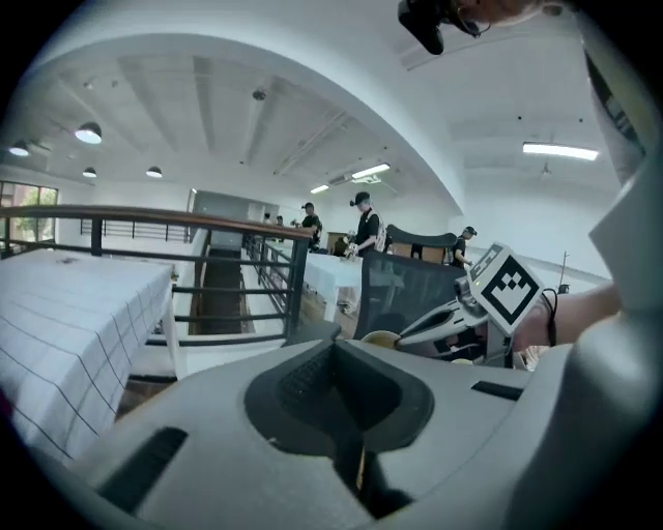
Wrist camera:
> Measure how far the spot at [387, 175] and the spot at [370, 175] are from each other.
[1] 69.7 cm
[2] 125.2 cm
[1] 69.7 cm
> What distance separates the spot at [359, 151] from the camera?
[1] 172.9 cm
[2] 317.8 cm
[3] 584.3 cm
[2] 317.8 cm
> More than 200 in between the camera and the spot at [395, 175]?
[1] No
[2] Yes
[1] No
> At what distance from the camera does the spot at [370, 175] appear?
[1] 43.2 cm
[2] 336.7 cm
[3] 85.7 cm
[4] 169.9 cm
[2] 336.7 cm
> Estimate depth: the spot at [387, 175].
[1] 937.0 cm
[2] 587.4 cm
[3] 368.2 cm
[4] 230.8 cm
[3] 368.2 cm
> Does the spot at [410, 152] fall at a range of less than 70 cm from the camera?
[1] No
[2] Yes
[1] No
